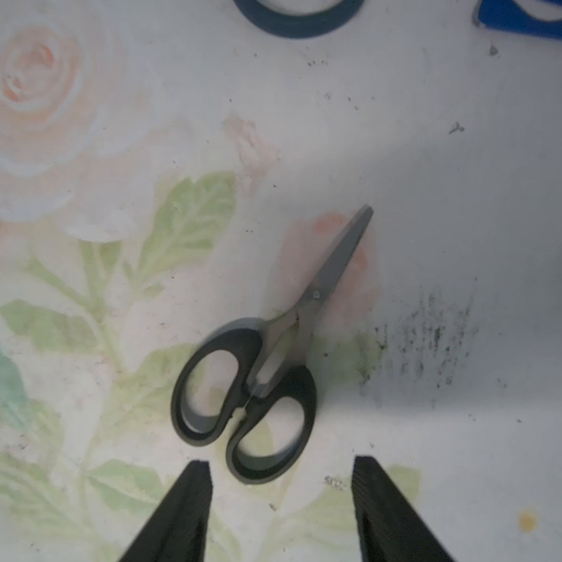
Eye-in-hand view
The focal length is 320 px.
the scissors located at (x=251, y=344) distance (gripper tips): 4.8 cm
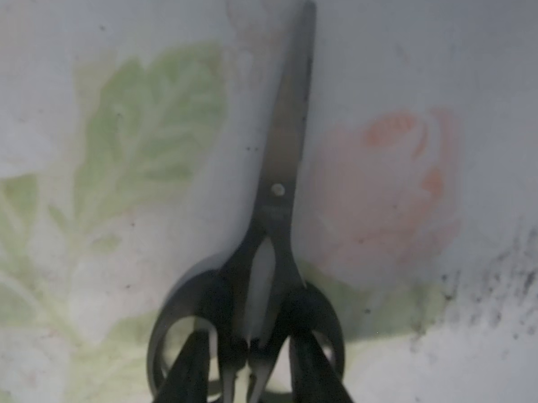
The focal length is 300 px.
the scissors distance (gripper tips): 2.2 cm
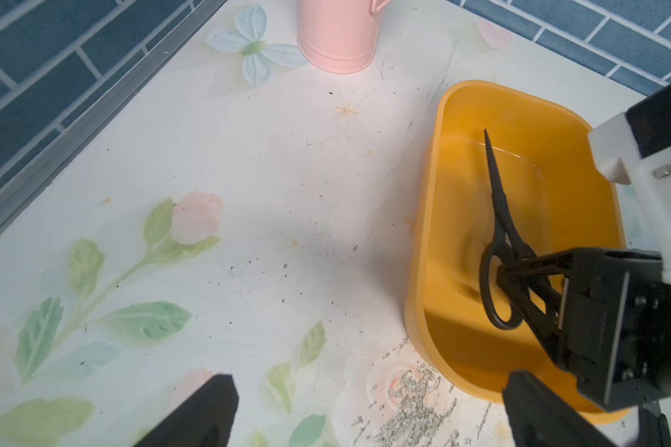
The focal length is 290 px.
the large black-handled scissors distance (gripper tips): 19.3 cm
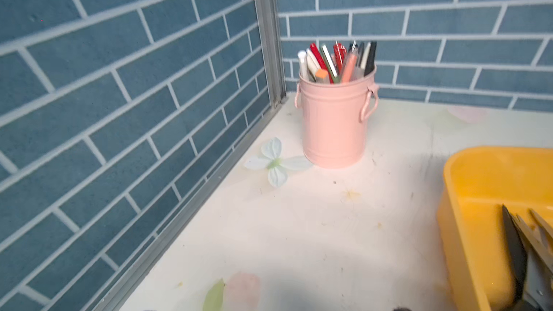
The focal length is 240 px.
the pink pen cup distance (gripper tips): 24.5 cm
